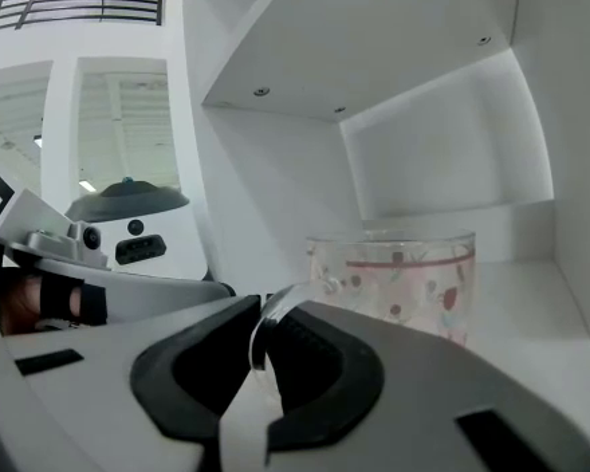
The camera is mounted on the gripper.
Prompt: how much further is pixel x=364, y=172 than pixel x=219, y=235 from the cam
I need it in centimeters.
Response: 14.5

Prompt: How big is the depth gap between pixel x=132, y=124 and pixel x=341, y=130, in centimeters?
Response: 172.2

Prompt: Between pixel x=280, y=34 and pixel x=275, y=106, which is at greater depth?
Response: pixel x=275, y=106

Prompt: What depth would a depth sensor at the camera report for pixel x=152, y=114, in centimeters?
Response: 200.2

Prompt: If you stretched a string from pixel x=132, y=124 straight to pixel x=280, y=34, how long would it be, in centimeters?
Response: 331.0

